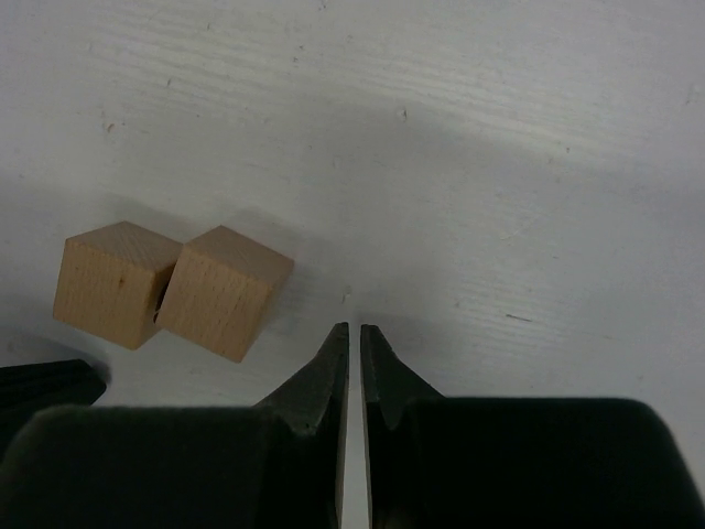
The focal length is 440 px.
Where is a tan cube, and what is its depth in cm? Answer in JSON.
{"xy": [118, 265], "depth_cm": 13.0}
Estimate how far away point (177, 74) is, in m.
0.141
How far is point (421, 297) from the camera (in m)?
0.156
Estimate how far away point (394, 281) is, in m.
0.155
